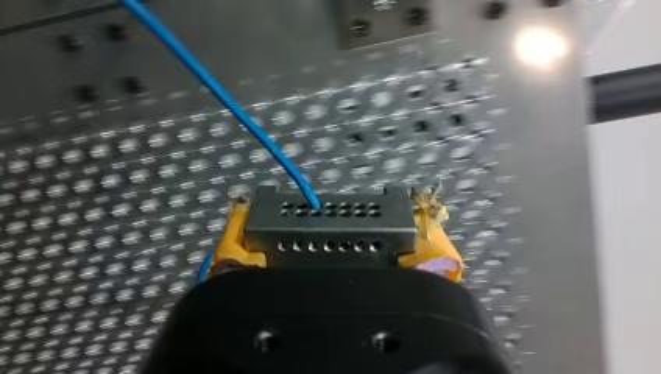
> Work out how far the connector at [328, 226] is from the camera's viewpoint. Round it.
5 inches
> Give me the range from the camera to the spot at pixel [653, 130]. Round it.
12 inches
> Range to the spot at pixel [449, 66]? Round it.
10 inches
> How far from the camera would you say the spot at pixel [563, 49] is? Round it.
10 inches
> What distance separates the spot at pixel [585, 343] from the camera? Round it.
12 inches
